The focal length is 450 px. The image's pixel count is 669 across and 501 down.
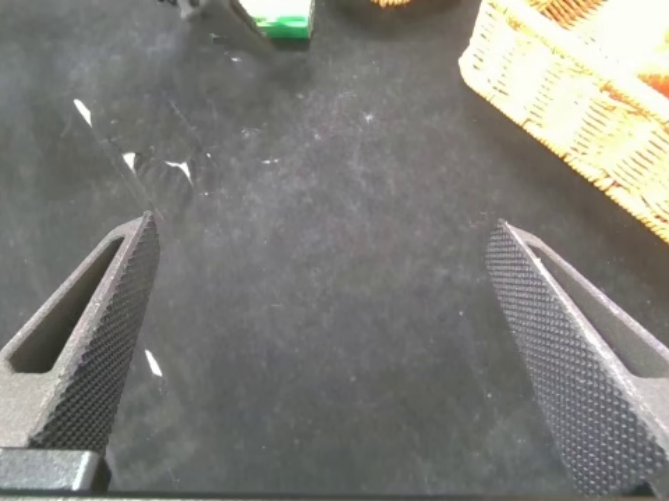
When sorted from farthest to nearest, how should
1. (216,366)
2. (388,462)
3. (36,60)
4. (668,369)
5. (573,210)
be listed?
(36,60) > (573,210) > (216,366) > (388,462) > (668,369)

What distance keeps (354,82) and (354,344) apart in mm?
188

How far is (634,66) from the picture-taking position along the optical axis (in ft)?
0.918

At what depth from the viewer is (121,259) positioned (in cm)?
11.3

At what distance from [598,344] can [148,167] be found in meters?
0.288

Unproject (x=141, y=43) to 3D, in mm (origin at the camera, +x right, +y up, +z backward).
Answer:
(-159, 171, -358)

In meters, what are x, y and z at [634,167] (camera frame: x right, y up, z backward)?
(0.157, 0.044, -0.255)

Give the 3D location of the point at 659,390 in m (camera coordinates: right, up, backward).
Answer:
(0.060, -0.026, -0.090)

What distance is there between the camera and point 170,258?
0.909 ft

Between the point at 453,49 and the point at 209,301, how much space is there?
0.245 m

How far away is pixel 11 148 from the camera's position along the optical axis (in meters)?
0.317

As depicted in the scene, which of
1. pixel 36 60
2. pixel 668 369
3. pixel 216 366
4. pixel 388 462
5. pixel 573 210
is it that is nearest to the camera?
pixel 668 369

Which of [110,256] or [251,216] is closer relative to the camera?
[110,256]

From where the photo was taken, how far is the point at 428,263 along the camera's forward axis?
26.8 centimetres

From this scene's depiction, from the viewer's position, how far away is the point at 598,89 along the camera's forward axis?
0.786 ft

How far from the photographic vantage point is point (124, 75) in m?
0.343

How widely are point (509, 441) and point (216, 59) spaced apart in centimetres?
32.3

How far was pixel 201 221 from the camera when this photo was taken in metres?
0.286

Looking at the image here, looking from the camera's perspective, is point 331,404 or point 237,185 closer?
point 331,404

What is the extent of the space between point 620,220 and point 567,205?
2.8 cm

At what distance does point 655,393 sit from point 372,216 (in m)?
0.202

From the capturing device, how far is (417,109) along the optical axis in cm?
31.4

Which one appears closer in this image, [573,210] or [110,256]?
[110,256]
